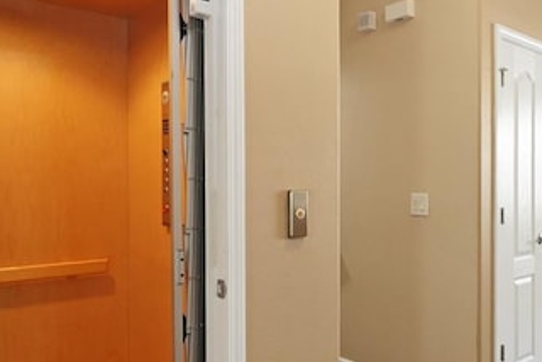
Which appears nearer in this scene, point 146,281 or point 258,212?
point 258,212

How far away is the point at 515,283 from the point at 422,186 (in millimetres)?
756

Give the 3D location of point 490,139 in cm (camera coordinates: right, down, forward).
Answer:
(113, -22, 274)

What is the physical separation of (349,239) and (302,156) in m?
1.78

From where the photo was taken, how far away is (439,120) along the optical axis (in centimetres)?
293

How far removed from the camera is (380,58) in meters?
3.35

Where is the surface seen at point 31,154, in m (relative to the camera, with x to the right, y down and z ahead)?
(-1.03, -0.10, 2.72)

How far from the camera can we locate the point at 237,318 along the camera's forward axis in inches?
67.1

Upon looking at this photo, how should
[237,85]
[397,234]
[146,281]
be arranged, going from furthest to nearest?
1. [397,234]
2. [146,281]
3. [237,85]

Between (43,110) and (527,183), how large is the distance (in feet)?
8.13

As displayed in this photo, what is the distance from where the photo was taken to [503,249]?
2.79 m

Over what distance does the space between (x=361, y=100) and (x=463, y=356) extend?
1673 mm

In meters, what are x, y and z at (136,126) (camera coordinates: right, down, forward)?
(-0.61, -0.25, 2.84)

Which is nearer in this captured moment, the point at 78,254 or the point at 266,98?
the point at 266,98

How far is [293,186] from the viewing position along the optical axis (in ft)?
6.11

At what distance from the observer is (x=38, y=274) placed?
2642 millimetres

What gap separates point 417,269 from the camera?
303 cm

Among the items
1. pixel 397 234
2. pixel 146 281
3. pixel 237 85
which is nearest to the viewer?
pixel 237 85

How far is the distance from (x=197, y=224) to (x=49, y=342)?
132 centimetres

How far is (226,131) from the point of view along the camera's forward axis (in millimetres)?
1732

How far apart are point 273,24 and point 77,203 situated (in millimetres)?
1438

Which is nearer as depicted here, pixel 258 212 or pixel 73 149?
pixel 258 212

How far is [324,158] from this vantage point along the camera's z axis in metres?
1.95
